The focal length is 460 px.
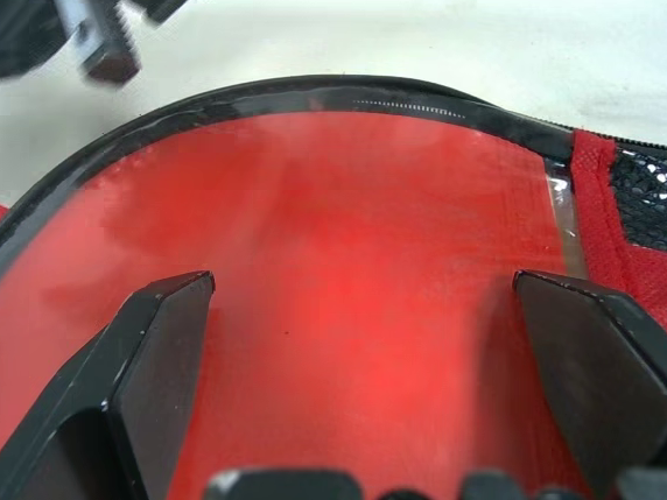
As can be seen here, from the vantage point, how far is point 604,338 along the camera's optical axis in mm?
71

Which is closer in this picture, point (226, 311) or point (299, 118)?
point (226, 311)

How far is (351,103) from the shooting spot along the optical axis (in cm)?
14.8

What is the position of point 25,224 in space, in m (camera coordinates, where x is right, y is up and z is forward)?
(-0.088, 0.007, 0.128)

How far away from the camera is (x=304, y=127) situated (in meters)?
0.146

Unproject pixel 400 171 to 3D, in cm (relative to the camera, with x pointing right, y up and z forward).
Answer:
(1.9, 2.2, 13.2)

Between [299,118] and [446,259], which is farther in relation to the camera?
[299,118]

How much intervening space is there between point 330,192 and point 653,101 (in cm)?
11.8

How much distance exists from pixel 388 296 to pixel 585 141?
0.230 ft

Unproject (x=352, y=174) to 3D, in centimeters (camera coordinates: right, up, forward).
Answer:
(0.6, 2.2, 13.3)

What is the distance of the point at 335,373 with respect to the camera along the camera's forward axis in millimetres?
95

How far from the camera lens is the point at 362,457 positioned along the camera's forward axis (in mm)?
86

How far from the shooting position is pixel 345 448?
8.7cm

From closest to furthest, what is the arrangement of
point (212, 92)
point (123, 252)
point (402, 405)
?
point (402, 405) → point (123, 252) → point (212, 92)

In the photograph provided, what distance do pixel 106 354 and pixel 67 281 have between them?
64mm

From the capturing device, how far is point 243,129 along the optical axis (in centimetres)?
14.6

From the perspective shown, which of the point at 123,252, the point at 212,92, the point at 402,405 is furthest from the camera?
the point at 212,92

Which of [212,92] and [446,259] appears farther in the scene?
[212,92]

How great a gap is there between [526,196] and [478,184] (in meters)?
0.013

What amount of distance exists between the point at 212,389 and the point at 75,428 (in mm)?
41

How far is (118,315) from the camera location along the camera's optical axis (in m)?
0.073

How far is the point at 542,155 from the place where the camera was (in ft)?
0.409

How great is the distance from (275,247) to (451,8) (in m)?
0.149
